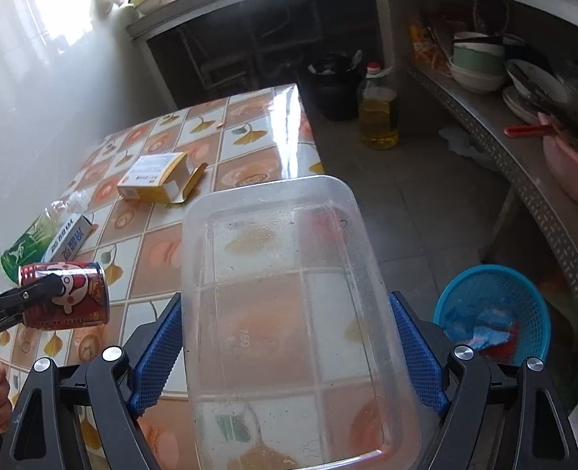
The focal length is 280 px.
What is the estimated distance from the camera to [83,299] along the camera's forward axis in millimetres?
190

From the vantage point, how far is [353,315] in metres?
0.122

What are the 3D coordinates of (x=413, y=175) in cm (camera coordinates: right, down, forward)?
(44.4, -20.9, 89.8)

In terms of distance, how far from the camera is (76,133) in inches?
22.95

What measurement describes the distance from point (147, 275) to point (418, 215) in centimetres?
77.1

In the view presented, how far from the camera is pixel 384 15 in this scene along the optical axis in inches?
26.79

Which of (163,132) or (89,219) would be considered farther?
(163,132)

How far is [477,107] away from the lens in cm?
49.3

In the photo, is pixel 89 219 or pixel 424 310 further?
pixel 424 310

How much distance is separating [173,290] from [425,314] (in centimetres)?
59.8

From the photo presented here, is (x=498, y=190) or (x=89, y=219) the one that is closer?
(x=89, y=219)

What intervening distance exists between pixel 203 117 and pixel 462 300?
63.7 centimetres

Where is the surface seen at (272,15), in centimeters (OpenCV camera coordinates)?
(-8.1, -106.7, 103.5)

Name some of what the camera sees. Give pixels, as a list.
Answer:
- round blue plastic mesh basket [493,289]
- clear rectangular plastic food container [287,325]

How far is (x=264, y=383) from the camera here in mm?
114

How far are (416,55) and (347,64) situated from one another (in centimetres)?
42.5

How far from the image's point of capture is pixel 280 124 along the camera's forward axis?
0.400 meters

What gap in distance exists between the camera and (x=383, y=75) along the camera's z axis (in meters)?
0.802
